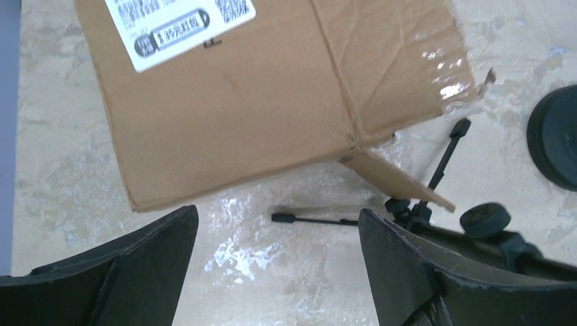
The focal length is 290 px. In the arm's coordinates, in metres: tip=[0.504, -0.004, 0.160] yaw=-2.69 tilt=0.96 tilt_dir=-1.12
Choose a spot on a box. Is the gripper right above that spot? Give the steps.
Box: pixel (281, 89)
Spot straight below the gripper: (283, 207)
Error right in the picture: about 0.000 m
Error up in the picture: about 0.067 m
Picture right, in the arm's axes = (cos(yaw), sin(yaw)) = (cos(-2.69), sin(-2.69)) = (-0.900, -0.436)
Picture up, in the arm's axes = (-sin(yaw), cos(yaw)) = (0.436, -0.900)
Move = error right * picture right + error up * picture up = 0.000 * (-0.900, -0.436) + 0.067 * (0.436, -0.900) = (0.029, -0.060) m
Target = tip + move = (0.504, -0.004) + (0.029, -0.060) = (0.533, -0.064) m
Distance to move = sqrt(0.029^2 + (-0.060)^2) = 0.067 m
Lined up (within 0.02 m)? 0.067 >= 0.02, so no
